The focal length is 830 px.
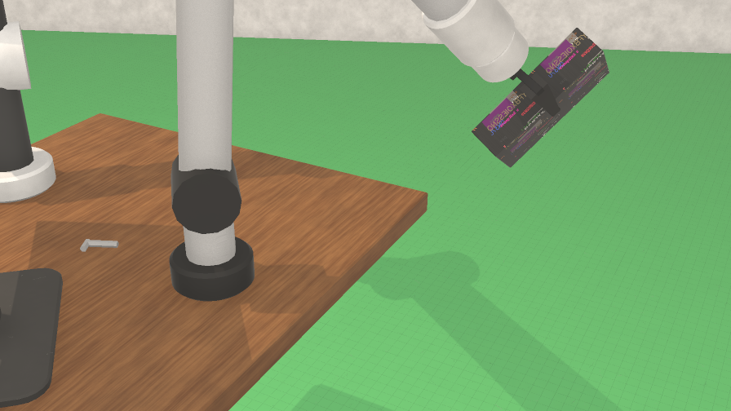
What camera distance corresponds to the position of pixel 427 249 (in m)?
2.278

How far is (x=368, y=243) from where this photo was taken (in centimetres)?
99.2

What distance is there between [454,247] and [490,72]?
4.863ft

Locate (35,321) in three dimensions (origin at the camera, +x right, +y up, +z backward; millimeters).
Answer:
(-330, -116, -832)

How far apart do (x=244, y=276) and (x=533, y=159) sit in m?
2.046

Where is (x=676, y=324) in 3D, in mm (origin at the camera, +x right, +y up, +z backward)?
(740, -284, -1979)

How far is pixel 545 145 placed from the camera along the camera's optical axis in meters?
2.901

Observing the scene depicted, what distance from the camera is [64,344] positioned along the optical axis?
81.6 cm

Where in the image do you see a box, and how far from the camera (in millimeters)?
[529,117], 869 millimeters

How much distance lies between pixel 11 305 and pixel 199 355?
214mm

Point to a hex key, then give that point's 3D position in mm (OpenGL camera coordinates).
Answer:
(99, 244), at (-312, -45, -975)

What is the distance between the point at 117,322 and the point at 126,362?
0.068 meters

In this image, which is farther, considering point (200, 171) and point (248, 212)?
point (248, 212)

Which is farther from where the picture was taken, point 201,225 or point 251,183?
point 251,183

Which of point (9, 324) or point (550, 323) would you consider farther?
point (550, 323)

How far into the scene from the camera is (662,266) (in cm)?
221.0

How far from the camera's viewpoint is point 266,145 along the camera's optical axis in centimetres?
288.1

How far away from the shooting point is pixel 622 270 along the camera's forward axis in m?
2.191

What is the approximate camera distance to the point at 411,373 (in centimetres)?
181.3
